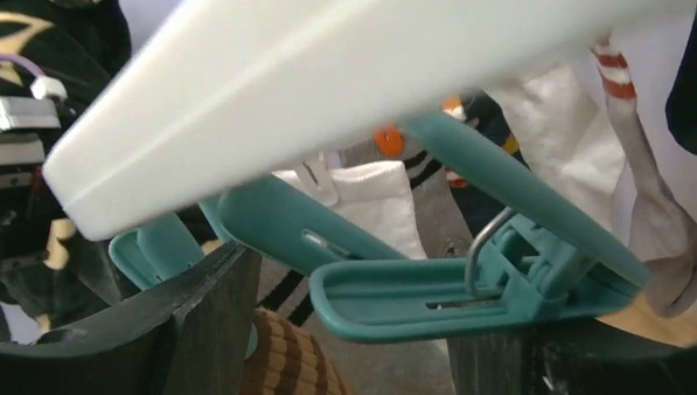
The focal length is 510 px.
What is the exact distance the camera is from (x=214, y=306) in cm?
10.1

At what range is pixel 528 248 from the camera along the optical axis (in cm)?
9.1

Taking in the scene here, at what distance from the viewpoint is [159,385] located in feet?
0.245

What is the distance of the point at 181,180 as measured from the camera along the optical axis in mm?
91

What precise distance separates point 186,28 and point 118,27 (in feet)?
2.224

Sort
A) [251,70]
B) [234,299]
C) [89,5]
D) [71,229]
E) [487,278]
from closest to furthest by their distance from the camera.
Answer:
[251,70]
[487,278]
[234,299]
[71,229]
[89,5]

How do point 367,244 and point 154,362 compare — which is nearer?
point 154,362

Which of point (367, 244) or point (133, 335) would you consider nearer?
point (133, 335)

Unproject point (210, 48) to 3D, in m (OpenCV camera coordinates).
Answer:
(-0.019, -0.021, 0.070)

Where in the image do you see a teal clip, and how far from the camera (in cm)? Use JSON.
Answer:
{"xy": [453, 292], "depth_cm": 9.6}

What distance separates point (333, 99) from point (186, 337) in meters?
0.050

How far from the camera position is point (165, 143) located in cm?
8.8

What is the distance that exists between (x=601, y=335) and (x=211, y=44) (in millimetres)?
70

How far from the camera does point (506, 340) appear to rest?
8.4 centimetres

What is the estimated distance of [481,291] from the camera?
9.7 cm

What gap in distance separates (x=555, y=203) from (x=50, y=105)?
401 mm

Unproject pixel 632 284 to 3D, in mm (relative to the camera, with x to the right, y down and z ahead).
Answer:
(50, 15, 88)

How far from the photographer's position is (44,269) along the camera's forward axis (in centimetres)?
46.9
